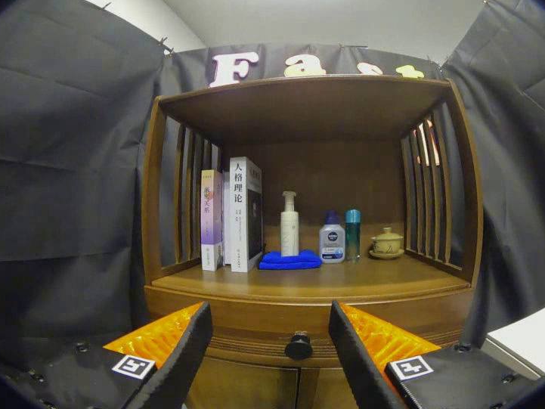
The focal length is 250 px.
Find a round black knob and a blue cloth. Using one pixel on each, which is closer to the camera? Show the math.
Round black knob: at (299, 346), depth ≈ 27.2 cm
Blue cloth: at (306, 261), depth ≈ 51.5 cm
Comparison: 27.2 < 51.5
Answer: round black knob
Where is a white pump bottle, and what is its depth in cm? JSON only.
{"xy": [289, 215], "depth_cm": 57.6}
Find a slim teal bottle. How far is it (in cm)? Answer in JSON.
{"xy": [353, 215], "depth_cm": 56.1}
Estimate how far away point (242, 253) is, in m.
0.489
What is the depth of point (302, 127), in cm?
57.5
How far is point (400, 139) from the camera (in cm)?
62.6
